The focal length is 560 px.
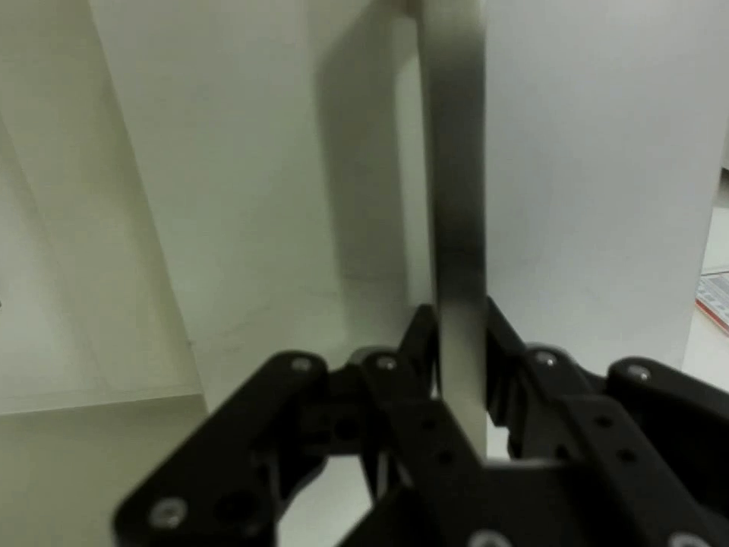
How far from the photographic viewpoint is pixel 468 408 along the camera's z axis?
15.7 cm

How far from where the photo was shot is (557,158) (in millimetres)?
185

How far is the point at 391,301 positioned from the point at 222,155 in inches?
3.06

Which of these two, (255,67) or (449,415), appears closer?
(449,415)

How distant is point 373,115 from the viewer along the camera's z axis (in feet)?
0.573

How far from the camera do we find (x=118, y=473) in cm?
55.5

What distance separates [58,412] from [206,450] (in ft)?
2.100

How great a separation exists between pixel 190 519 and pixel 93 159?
1.480 feet

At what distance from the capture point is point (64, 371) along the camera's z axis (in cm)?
58.2

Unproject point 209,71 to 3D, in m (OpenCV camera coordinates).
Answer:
(-0.048, -0.062, 0.170)

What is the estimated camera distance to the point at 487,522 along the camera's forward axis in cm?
7.3

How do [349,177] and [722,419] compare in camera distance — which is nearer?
[722,419]

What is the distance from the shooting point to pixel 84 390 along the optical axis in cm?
60.1

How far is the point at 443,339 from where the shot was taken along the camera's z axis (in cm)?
15.0

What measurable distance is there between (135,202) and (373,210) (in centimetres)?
35.9

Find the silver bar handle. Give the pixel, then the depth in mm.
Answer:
(456, 152), 134 mm

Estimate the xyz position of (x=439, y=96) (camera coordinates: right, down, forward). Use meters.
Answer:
(0.017, -0.041, 0.129)

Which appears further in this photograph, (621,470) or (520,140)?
(520,140)
